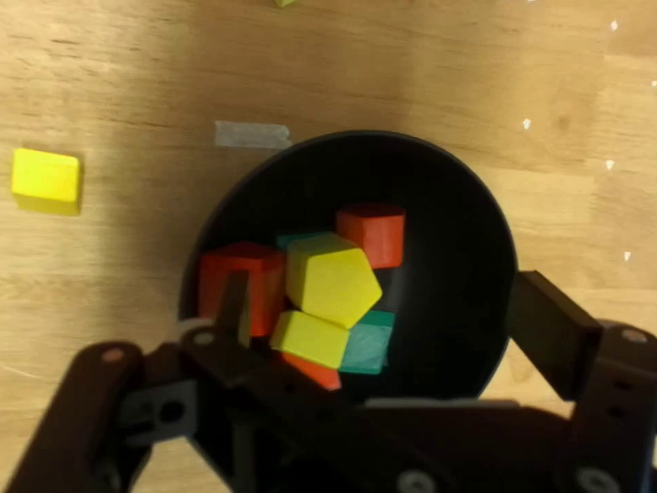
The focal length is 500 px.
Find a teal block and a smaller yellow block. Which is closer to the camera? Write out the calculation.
Teal block: at (366, 346), depth: about 24.6 cm
Smaller yellow block: at (311, 339), depth: about 22.1 cm
Compare the depths: 22.1 < 24.6
Answer: smaller yellow block
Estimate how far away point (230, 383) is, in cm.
9.4
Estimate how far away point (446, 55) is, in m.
0.285
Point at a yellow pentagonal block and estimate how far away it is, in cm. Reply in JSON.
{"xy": [338, 284], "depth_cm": 22.4}
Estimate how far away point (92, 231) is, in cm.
26.0
